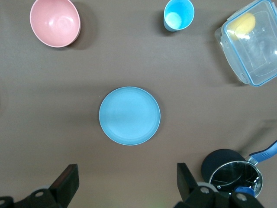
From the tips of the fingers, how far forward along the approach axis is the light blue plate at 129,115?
39 cm from the fingertips.
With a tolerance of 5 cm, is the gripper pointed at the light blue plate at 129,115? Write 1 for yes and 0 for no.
1
